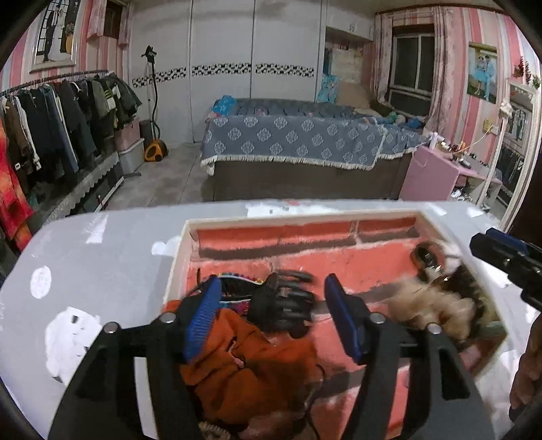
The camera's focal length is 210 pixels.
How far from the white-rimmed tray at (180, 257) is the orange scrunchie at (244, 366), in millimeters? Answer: Approximately 119 millimeters.
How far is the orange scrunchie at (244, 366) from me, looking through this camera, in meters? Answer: Approximately 0.114 meters.
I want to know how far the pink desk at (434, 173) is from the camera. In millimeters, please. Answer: Approximately 1243 millimeters.
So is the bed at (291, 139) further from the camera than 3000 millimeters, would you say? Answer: Nope.
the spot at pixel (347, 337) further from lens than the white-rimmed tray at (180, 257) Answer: Nope.
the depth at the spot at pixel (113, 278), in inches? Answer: Approximately 7.2 inches.
